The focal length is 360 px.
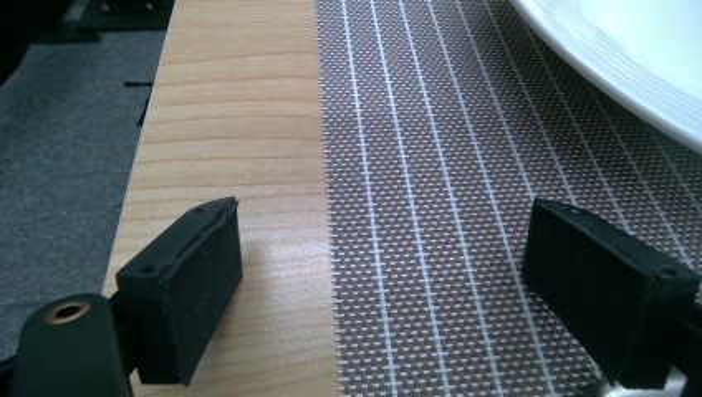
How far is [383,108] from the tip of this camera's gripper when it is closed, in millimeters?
44

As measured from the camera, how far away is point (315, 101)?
0.432 ft

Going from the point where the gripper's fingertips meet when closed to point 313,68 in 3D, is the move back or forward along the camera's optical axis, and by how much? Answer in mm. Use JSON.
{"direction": "forward", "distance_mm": 26}

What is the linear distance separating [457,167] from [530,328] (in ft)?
0.171

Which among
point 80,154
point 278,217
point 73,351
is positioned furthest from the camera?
point 80,154

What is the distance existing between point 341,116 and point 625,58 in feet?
0.283

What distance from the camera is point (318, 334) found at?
0.094 m

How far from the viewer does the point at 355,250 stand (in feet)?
0.343

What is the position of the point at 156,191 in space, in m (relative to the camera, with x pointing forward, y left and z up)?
(0.113, 0.062, 0.002)

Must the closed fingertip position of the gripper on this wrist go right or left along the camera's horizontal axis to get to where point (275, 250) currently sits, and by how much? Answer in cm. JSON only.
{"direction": "left", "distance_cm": 3.1}

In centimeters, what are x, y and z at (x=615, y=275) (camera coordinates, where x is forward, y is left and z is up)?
(6.5, -4.8, -1.4)

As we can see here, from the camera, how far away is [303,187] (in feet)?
0.375

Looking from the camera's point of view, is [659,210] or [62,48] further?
[62,48]

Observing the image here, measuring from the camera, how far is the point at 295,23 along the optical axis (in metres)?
0.153

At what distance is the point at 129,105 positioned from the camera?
1.018 m

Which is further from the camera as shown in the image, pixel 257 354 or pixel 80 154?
pixel 80 154

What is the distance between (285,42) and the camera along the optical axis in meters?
0.147

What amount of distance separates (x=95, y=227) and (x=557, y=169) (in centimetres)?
98.0

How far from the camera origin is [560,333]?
0.308 feet

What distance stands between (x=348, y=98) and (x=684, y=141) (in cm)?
9.5

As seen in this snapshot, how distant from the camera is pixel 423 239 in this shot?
10.7cm

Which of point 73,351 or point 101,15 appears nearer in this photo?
point 73,351

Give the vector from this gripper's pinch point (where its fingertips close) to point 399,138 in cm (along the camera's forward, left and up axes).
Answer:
(1.1, -0.7, 2.8)

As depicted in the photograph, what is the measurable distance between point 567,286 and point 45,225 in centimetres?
107.8

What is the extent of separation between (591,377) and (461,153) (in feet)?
0.237

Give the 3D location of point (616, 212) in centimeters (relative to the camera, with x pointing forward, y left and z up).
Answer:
(11.1, -8.3, -0.4)

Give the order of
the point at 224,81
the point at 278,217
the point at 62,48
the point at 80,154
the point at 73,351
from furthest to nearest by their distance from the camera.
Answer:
the point at 62,48 > the point at 80,154 > the point at 224,81 > the point at 278,217 > the point at 73,351
